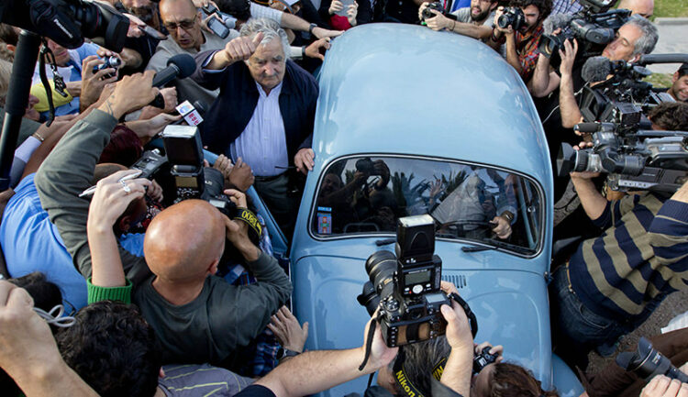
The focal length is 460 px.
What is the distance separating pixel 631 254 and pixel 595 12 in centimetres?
218

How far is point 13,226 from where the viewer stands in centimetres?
220

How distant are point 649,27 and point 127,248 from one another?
4442mm

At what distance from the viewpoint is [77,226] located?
2064mm

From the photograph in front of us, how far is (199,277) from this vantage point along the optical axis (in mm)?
1969

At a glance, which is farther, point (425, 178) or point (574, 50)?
point (574, 50)

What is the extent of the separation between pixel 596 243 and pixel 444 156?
110 centimetres

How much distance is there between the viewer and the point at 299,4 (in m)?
5.38

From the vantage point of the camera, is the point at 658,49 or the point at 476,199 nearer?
the point at 476,199

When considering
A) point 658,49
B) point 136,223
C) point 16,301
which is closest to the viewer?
point 16,301

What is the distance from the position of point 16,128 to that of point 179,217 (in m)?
0.95

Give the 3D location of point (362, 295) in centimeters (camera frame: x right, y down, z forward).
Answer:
(8, 43, 201)

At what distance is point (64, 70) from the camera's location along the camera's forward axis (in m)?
3.52

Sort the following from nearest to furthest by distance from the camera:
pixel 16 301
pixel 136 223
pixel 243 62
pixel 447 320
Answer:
pixel 16 301 < pixel 447 320 < pixel 136 223 < pixel 243 62

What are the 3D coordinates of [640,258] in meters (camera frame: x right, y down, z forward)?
(1.69, 0.34, 2.59)

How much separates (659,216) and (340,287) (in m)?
1.78

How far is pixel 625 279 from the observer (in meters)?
2.69

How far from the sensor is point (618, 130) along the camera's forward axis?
9.53 ft

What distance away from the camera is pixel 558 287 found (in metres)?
3.10

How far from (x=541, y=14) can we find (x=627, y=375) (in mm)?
3592

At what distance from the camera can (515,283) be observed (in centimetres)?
291

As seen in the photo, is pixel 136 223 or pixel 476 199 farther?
pixel 476 199

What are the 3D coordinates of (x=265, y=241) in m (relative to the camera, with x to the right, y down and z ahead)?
(-0.47, 0.26, 2.75)
